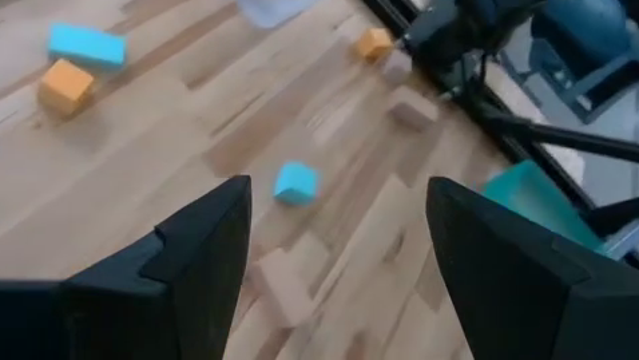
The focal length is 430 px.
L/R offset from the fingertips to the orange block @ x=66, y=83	8.1 in to the left
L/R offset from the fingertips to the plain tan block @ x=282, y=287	1.3 in to the left
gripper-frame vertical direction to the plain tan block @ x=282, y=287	down
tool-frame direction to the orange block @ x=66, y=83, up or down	down
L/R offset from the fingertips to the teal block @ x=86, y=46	8.3 in to the left
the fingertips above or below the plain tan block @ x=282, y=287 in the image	above
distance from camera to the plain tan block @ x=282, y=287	14.7 in
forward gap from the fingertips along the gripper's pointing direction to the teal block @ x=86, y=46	11.4 in
